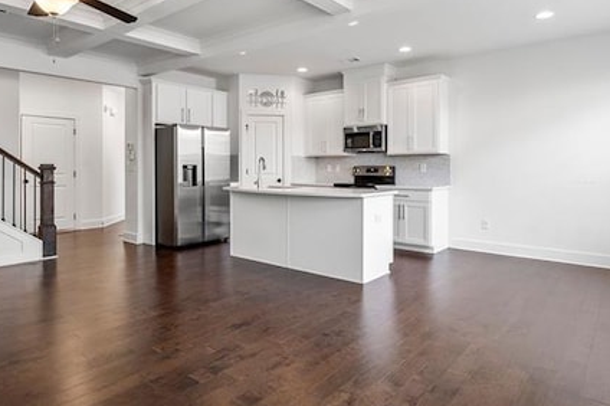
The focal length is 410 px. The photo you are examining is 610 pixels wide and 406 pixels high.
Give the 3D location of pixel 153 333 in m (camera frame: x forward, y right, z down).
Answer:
(3.08, -1.09, 0.92)

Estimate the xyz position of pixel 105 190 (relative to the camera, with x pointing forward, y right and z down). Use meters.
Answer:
(8.94, -4.25, -0.30)

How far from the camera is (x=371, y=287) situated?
13.4 feet

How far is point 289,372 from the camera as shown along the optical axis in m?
2.49

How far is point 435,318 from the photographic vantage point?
3.22m

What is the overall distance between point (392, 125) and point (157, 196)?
3859 mm

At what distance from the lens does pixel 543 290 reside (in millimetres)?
3886

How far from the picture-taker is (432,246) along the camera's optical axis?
554 centimetres

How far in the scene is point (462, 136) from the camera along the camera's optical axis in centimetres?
567

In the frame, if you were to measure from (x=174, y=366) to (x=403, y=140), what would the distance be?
4.50 metres

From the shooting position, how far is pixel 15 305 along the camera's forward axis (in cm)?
375

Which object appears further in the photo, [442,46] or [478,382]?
[442,46]

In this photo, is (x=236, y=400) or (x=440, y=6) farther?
(x=440, y=6)

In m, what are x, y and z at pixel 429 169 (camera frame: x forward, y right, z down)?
(6.04, 1.89, -0.53)

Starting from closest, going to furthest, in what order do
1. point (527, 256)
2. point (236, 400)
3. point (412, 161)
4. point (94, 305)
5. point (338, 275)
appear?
point (236, 400) → point (94, 305) → point (338, 275) → point (527, 256) → point (412, 161)

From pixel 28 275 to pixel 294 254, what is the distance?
2.96 meters

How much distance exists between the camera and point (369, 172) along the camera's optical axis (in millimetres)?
6613

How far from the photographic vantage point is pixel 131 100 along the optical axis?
669 cm

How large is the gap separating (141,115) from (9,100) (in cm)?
205

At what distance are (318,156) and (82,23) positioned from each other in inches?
161

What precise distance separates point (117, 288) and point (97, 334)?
1.19 metres

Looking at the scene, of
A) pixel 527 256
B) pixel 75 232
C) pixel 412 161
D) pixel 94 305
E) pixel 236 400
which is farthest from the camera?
pixel 75 232

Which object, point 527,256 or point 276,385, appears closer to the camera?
point 276,385
